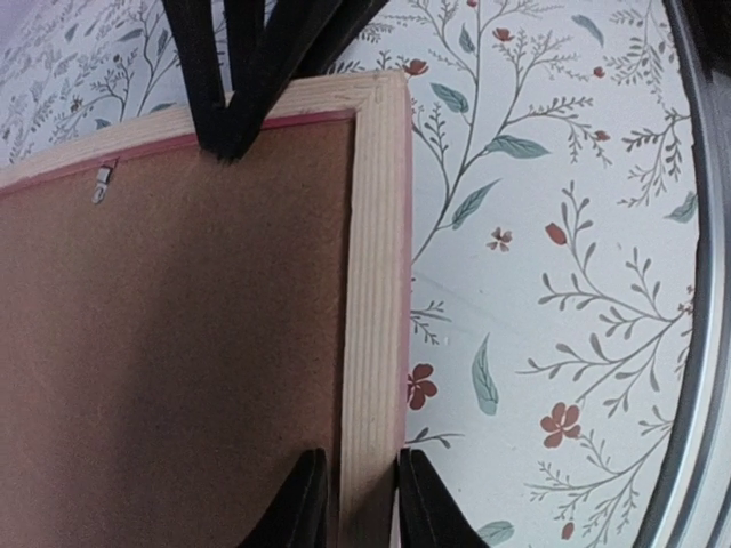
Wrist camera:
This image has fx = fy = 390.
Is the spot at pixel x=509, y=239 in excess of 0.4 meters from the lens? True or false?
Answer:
false
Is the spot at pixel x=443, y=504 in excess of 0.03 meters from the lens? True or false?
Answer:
true
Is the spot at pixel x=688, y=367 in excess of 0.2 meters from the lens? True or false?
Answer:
false
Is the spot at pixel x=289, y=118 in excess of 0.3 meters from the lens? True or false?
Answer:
false
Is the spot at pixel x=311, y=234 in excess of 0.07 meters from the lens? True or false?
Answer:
true
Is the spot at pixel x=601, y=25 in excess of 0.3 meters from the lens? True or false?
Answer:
false
